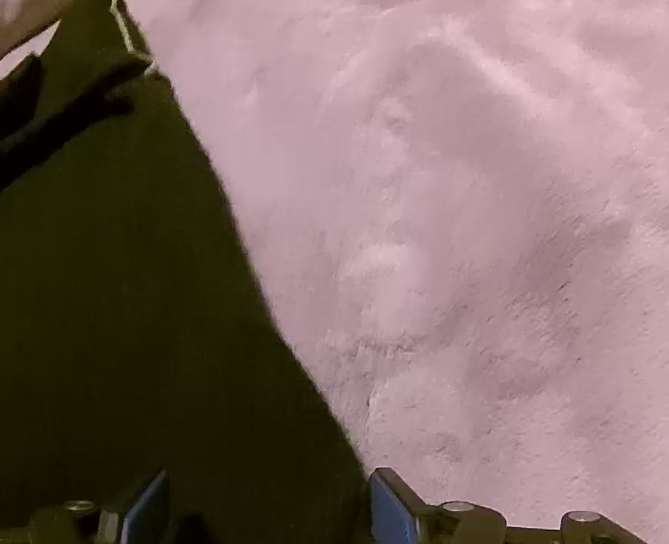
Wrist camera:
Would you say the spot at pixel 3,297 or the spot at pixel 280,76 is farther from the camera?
the spot at pixel 280,76
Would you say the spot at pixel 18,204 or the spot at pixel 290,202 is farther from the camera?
the spot at pixel 18,204
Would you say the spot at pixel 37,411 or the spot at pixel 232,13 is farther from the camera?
the spot at pixel 232,13
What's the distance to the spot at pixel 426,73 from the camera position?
around 24.7 cm
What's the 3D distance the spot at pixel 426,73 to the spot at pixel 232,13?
around 21.2 cm
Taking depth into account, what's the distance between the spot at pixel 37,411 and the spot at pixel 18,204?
around 15.9 cm
